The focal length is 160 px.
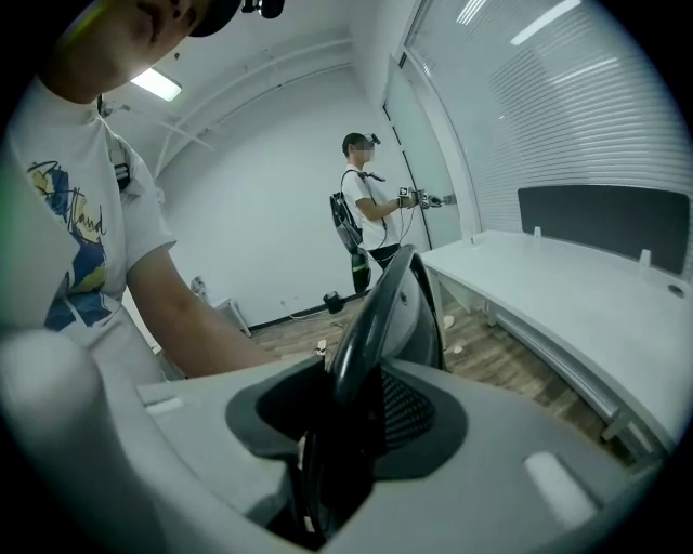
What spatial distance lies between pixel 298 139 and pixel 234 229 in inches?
61.55

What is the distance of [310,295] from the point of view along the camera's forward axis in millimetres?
2404

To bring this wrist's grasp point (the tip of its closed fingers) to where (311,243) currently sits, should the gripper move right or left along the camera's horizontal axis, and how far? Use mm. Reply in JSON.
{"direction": "left", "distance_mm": 483}

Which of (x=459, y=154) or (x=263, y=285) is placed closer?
(x=459, y=154)

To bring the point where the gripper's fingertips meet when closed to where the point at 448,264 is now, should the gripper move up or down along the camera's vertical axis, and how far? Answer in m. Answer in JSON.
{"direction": "up", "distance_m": 0.103}

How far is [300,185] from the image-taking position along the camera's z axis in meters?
1.941

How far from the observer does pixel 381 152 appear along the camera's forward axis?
1770 mm

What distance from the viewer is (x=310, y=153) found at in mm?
1812

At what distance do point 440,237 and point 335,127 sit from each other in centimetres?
195.7

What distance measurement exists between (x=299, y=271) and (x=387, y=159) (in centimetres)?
192.1

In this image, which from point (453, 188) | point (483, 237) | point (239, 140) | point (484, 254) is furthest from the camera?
point (239, 140)

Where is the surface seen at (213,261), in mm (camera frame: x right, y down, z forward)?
(-2145, -229, 2189)

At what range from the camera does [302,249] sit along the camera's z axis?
2195 millimetres

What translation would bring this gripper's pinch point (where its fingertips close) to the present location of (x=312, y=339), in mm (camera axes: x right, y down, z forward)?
(-406, 706, 1734)

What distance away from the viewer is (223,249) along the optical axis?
2145 millimetres

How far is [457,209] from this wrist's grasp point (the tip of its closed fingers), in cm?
158.2

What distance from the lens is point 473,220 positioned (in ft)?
3.308

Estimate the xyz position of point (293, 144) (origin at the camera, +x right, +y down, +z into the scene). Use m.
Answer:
(-0.708, -1.750, 1.767)

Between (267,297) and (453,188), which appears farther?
(267,297)

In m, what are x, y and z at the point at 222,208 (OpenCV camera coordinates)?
(-1.850, -1.000, 1.970)

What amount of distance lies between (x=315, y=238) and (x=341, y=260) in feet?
1.519

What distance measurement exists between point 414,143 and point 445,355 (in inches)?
79.45

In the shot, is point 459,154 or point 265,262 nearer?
point 459,154

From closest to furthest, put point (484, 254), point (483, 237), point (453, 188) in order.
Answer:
point (484, 254) → point (483, 237) → point (453, 188)

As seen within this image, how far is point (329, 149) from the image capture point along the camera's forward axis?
5.917 ft

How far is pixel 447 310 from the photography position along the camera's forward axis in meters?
1.468

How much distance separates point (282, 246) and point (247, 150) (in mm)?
1503
